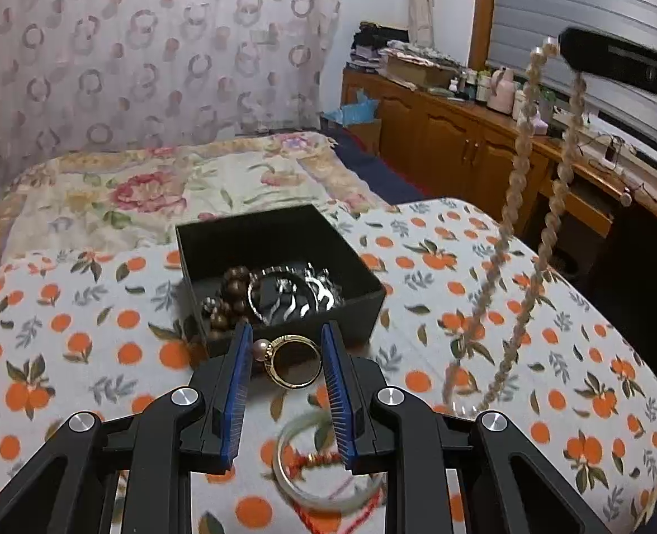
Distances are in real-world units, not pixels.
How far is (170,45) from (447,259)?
1.908 m

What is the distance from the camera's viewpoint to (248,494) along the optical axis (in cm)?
16.7

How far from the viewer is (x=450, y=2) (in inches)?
61.82

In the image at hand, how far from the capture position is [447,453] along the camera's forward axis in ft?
0.226

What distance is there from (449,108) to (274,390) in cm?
163.6

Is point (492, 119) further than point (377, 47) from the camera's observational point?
No

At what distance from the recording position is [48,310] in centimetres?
23.4

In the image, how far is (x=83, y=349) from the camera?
217mm

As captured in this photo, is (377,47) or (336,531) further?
(377,47)

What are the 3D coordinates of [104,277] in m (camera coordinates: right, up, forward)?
(-0.214, -0.013, 0.281)

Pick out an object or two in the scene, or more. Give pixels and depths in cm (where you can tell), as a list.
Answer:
- black open box (362, 279): 26.4 cm
- pearl (291, 359): 24.0 cm
- wooden cabinet (457, 133): 147.7 cm
- floral quilt (187, 183): 102.5 cm
- pale green jade bangle (326, 503)
- brown bead bracelet (226, 301)

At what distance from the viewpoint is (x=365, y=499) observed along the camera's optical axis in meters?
0.174

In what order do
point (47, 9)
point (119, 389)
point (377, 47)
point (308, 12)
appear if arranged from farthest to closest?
point (377, 47) > point (308, 12) > point (47, 9) > point (119, 389)

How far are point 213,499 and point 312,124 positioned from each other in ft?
7.292

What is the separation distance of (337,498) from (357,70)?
2.331 metres

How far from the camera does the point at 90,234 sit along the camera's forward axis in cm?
74.8

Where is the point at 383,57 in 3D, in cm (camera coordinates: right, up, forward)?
(36.9, 125.9, 180.4)

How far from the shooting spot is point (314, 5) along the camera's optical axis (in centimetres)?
166.3
